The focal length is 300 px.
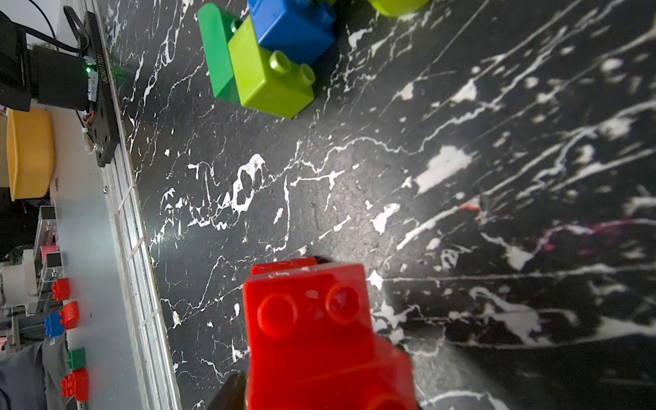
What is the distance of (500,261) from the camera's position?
9.9 centimetres

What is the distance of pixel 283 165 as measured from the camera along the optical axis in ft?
0.541

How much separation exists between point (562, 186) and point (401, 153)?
52 mm

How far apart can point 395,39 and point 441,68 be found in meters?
0.023

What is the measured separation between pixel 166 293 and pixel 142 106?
0.178 m

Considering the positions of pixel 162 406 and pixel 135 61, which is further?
pixel 135 61

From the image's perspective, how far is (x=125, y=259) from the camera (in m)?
0.345

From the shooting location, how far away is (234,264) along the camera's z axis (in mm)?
197

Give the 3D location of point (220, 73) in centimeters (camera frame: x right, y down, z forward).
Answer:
(-5.3, -6.0, 14.6)

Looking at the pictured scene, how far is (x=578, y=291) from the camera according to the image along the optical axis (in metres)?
0.087

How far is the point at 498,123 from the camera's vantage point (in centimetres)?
10.0

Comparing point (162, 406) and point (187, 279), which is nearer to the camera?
point (187, 279)

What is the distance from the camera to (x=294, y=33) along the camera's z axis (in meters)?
0.128

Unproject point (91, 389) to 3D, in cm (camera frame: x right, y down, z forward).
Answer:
(-40.3, 29.4, 47.1)

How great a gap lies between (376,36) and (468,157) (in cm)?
6.1

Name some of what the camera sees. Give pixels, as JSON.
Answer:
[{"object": "top red studded plastic brick", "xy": [338, 409]}]

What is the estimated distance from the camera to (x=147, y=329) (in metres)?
0.306

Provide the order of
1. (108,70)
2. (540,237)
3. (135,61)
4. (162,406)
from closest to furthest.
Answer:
1. (540,237)
2. (162,406)
3. (135,61)
4. (108,70)
